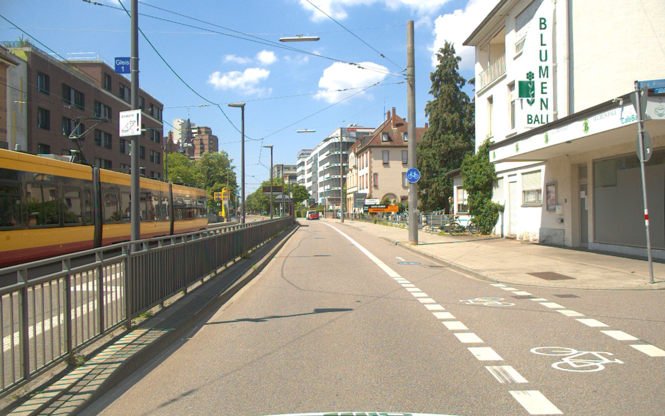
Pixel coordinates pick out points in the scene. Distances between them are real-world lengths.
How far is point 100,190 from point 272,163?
33.4 ft

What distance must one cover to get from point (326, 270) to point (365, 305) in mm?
6024

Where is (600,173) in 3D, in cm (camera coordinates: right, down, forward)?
(818, -93, 1743)

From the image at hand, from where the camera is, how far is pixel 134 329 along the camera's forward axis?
6.39 metres

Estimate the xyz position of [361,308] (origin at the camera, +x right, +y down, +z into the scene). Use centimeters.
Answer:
(36, 150, 853)

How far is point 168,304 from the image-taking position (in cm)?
807

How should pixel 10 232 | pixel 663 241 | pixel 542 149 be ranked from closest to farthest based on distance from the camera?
pixel 663 241 < pixel 10 232 < pixel 542 149

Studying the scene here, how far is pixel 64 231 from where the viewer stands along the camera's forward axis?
60.4ft

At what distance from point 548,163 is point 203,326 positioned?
55.6ft

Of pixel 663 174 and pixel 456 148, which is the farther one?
pixel 456 148

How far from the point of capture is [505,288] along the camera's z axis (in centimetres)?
1061

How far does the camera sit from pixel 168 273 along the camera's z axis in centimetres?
807

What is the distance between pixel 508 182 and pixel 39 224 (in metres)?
19.0

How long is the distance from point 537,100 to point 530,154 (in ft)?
7.71

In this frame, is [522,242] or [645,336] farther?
[522,242]

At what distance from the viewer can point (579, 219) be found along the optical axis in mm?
19268

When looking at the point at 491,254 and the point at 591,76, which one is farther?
the point at 591,76

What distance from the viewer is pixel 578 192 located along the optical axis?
63.2ft

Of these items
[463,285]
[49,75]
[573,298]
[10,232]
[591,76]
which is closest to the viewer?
[573,298]

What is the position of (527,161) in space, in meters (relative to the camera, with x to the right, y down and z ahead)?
(7.15, -1.55, 21.13)

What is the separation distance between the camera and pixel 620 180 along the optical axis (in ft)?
53.4

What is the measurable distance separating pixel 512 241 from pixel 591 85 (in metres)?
6.89

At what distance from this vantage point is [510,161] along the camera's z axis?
21.1 m
